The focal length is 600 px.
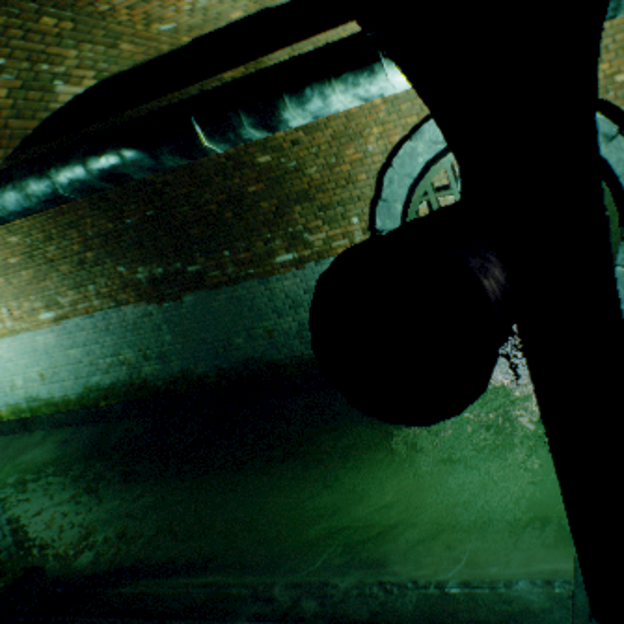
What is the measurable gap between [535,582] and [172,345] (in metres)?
7.61

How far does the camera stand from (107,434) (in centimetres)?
1076

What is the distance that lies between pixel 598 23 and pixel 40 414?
12.1 metres

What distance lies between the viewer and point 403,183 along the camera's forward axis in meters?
7.43

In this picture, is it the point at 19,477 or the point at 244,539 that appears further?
the point at 19,477

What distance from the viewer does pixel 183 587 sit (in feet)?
16.2

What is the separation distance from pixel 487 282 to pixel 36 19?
3984mm

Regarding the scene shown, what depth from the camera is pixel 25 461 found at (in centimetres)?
1122

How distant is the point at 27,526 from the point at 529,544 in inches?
271

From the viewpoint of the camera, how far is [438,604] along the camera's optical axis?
3770mm

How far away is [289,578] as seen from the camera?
4.73 m

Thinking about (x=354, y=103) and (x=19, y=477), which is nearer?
(x=354, y=103)

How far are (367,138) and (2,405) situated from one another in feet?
30.2

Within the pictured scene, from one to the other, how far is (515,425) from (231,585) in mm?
3543

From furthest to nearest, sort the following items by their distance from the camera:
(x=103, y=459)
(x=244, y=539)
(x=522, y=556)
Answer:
(x=103, y=459)
(x=244, y=539)
(x=522, y=556)

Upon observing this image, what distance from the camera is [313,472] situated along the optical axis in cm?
746

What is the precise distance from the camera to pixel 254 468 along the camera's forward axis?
26.8ft

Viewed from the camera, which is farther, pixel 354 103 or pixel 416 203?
pixel 416 203

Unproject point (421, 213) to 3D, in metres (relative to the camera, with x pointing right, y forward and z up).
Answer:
(1.49, 7.77, 1.33)

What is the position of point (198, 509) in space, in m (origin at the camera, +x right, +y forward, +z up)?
(-1.30, 7.46, -2.31)

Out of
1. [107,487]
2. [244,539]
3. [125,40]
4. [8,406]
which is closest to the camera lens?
[125,40]

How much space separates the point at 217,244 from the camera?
9269mm

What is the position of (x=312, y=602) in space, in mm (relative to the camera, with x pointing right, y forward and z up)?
(25, 4210, -1941)
